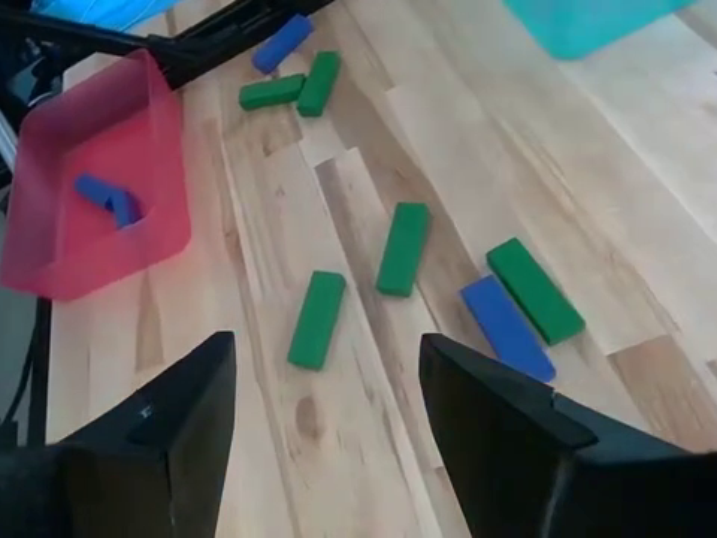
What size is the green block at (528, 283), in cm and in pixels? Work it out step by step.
Real size ≈ 7.5 cm
Endpoints: (500, 245), (569, 337)
Size in the image = √((569 - 500)² + (337 - 245)²) = 115 px
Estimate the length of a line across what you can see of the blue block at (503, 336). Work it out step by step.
Real size ≈ 2.6 cm
Endpoints: (490, 344), (526, 323)
Size in the image = √((526 - 490)² + (344 - 323)²) = 42 px
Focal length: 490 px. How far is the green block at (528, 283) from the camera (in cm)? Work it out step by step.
Distance from the camera = focal length × real size / size in the image = 490 × 7.5 / 115 = 32.0 cm
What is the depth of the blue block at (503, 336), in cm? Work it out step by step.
Distance from the camera = focal length × real size / size in the image = 490 × 2.6 / 42 = 30.3 cm
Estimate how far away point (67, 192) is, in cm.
59.2
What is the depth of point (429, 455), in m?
0.312
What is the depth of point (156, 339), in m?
0.442
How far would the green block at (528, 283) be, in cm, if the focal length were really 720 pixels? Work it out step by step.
Distance from the camera = focal length × real size / size in the image = 720 × 7.5 / 115 = 47.0 cm
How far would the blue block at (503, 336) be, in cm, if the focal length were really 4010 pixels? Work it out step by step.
Distance from the camera = focal length × real size / size in the image = 4010 × 2.6 / 42 = 248.2 cm
